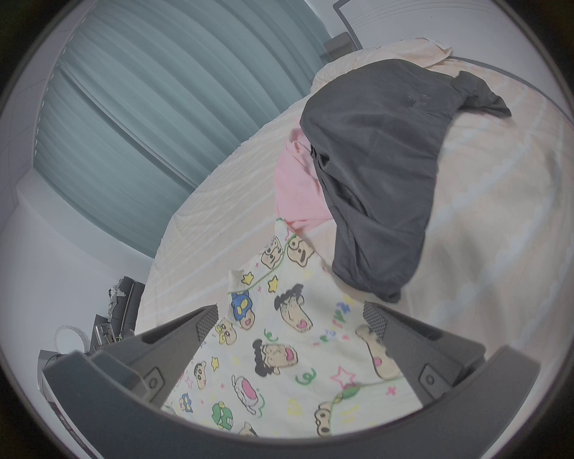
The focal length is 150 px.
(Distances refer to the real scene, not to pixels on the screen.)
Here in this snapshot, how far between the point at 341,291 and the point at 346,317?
2.4 centimetres

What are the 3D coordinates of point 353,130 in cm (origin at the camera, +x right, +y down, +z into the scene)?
(7.9, -11.6, 15.4)

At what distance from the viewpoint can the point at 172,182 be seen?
1.216 m

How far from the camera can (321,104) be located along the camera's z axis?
7.31 inches

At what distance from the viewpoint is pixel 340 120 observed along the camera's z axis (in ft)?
0.530

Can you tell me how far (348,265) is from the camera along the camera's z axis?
5.98 inches

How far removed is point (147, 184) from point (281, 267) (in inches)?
66.70

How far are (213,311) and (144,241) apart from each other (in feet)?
7.368

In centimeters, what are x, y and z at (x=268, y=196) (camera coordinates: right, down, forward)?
(-3.9, -7.2, 33.3)

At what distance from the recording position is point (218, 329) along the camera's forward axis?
20.0cm

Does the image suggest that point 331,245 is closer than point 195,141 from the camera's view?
Yes

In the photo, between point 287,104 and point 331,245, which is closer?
point 331,245

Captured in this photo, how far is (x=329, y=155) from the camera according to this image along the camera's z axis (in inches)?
5.82

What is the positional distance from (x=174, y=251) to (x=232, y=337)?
61.0 centimetres

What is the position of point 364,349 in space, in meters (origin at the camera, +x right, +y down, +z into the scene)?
(0.065, 0.100, 0.101)

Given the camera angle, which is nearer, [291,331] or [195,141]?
[291,331]

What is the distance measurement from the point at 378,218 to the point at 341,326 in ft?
0.337

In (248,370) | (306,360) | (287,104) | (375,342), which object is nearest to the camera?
(375,342)

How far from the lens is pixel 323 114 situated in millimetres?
174

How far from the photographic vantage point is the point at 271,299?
0.620ft

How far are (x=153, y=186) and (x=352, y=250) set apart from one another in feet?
5.727

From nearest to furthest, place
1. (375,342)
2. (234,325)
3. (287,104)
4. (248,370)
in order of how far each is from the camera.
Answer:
(375,342) → (248,370) → (234,325) → (287,104)

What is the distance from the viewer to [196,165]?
1182 mm
